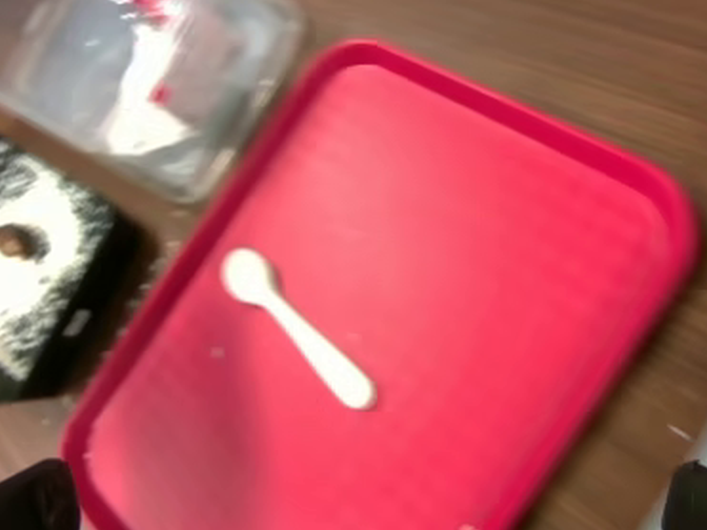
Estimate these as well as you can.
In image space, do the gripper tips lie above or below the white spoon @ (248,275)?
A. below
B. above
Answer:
A. below
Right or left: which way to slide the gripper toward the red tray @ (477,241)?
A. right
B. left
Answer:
A. right
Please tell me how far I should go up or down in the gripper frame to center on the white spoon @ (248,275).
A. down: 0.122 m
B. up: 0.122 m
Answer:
A. down: 0.122 m
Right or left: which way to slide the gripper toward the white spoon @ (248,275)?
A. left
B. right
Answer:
A. left
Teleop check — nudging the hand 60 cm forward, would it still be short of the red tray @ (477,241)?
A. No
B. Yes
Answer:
A. No
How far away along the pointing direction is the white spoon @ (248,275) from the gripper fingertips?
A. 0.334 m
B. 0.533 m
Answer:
A. 0.334 m
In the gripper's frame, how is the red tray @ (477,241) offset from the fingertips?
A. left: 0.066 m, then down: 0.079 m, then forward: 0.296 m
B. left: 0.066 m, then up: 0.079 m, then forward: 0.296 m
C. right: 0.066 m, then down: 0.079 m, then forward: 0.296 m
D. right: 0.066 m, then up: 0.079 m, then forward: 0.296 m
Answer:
C. right: 0.066 m, then down: 0.079 m, then forward: 0.296 m
